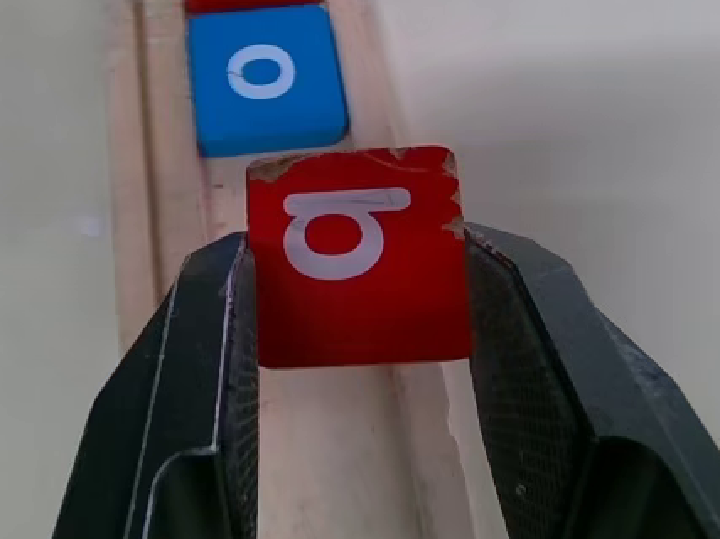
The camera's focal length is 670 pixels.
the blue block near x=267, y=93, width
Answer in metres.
0.03m.

